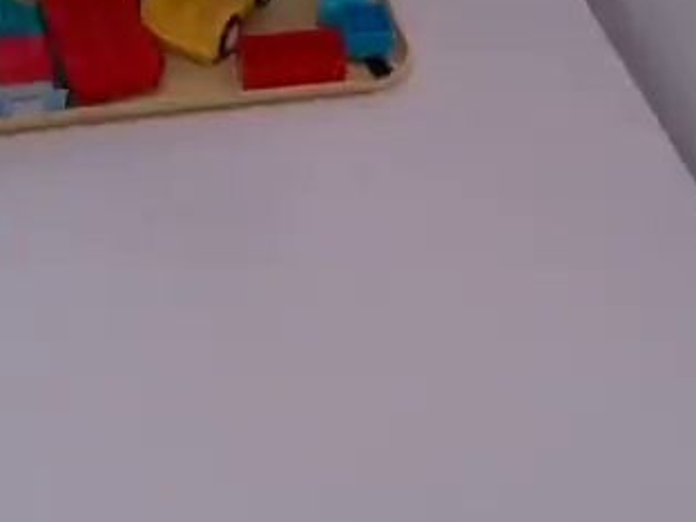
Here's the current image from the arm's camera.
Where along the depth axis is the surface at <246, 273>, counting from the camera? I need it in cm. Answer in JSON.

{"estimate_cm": 47.0}

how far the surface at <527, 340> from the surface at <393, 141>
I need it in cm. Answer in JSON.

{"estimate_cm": 14.9}

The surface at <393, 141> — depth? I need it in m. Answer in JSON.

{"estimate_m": 0.534}

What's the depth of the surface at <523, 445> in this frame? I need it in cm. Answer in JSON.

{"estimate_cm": 43.2}

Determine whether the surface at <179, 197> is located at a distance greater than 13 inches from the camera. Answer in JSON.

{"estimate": true}

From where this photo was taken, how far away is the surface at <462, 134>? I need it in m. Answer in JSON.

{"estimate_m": 0.544}

